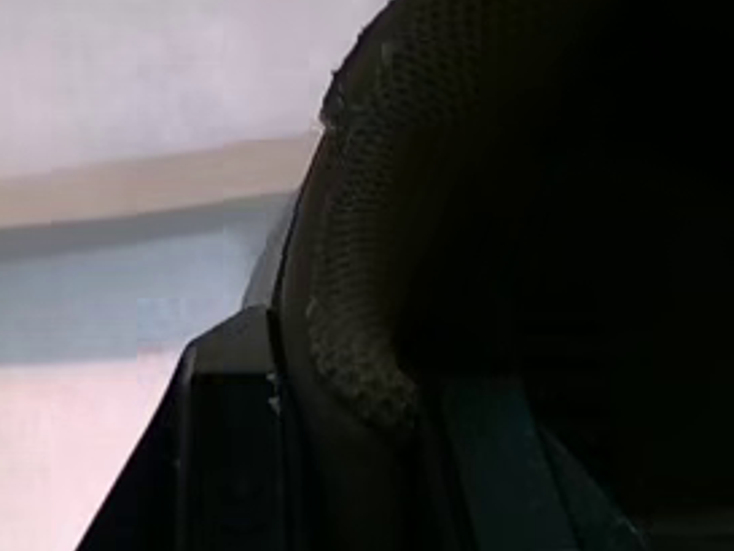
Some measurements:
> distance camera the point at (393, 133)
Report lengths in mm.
Roughly 81 millimeters
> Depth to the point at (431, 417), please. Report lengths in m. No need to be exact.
Roughly 0.08 meters
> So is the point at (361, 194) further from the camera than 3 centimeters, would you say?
Yes
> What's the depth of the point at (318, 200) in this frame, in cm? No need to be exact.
Roughly 8 centimeters
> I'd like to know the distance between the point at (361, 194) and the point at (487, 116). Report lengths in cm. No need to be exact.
Roughly 1 centimeter
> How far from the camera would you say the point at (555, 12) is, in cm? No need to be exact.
Roughly 8 centimeters
